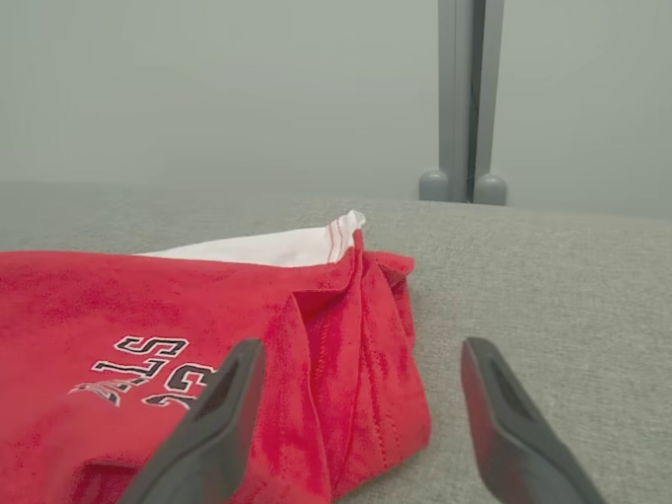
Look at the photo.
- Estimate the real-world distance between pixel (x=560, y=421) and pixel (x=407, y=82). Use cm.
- Approx. 51.9 centimeters.
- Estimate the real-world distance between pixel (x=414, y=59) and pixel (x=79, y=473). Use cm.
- Approx. 57.4 centimeters.
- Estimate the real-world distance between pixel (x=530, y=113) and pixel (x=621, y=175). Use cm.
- Approx. 13.0 centimeters.
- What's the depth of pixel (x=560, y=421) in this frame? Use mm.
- Approx. 159 millimeters.
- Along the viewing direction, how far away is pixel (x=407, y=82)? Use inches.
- Approx. 23.9 inches.
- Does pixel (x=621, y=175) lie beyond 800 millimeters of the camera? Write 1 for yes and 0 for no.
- 0
